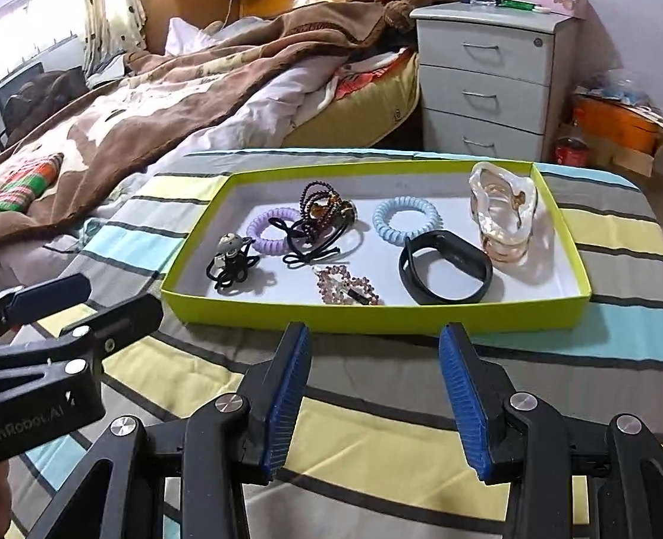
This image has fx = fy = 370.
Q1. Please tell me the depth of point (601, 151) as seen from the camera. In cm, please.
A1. The camera is 83.3 centimetres from point (601, 151).

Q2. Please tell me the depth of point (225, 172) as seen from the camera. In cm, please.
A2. The camera is 40.6 centimetres from point (225, 172).

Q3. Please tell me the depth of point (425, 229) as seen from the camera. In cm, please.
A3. The camera is 26.6 centimetres from point (425, 229).

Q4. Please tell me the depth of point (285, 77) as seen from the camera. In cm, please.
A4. The camera is 76.5 centimetres from point (285, 77).

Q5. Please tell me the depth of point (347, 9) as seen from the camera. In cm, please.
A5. The camera is 95.9 centimetres from point (347, 9).

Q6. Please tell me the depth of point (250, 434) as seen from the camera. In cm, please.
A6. The camera is 7.7 centimetres from point (250, 434).

